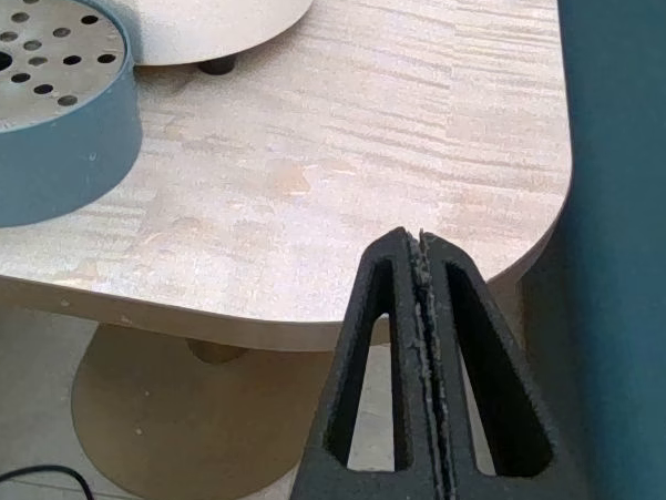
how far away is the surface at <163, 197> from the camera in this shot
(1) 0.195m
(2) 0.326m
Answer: (2) 0.326m
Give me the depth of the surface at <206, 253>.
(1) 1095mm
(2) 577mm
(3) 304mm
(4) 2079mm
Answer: (3) 304mm
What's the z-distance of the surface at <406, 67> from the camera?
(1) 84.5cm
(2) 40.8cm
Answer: (2) 40.8cm
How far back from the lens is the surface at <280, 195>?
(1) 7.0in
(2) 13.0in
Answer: (2) 13.0in
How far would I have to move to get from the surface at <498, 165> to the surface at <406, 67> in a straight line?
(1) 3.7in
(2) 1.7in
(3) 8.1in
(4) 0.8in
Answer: (1) 3.7in
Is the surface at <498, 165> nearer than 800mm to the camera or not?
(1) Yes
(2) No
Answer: (1) Yes
